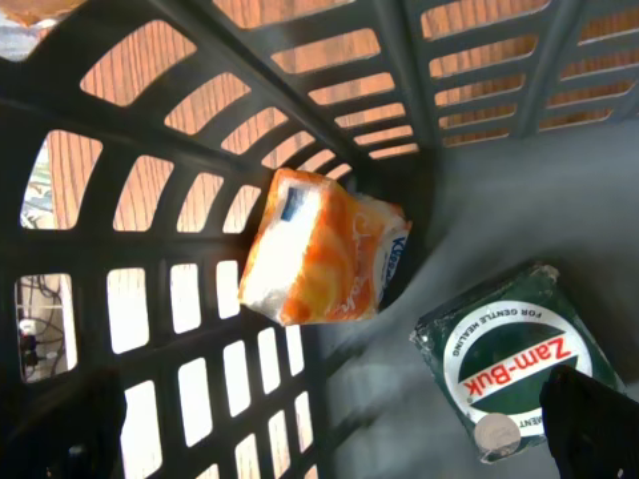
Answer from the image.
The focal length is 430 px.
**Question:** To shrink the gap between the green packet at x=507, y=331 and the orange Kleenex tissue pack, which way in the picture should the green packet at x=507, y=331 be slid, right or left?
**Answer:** Left.

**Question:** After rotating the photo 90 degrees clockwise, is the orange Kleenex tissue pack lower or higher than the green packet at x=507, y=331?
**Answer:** Higher.

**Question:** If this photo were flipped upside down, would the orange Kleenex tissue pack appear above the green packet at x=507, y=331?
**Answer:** No.

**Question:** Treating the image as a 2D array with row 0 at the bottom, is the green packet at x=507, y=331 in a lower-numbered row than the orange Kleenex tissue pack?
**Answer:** Yes.

